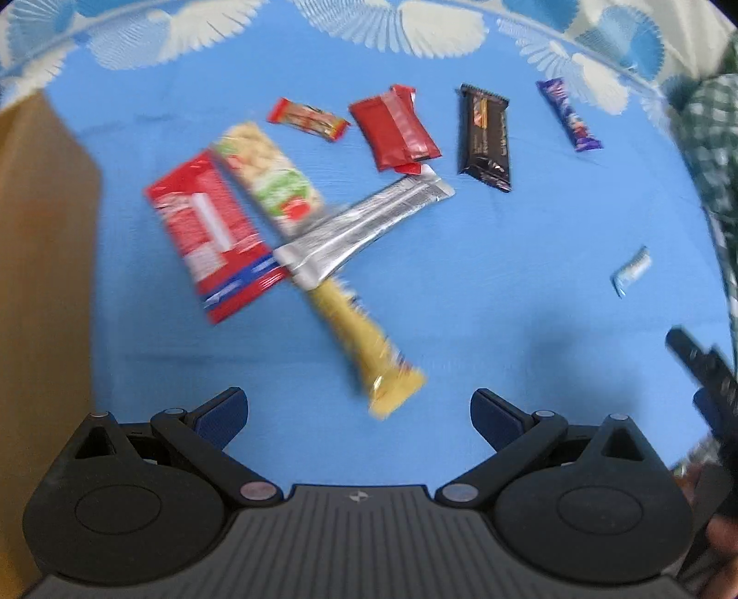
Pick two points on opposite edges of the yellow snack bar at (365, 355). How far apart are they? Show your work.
Real size: about 9.6 cm
Edges: (309, 290), (404, 401)
Size in the image = sqrt((404 - 309)^2 + (401 - 290)^2) = 146 px
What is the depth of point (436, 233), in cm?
26.5
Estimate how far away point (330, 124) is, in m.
0.268
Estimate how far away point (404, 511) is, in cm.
5.4
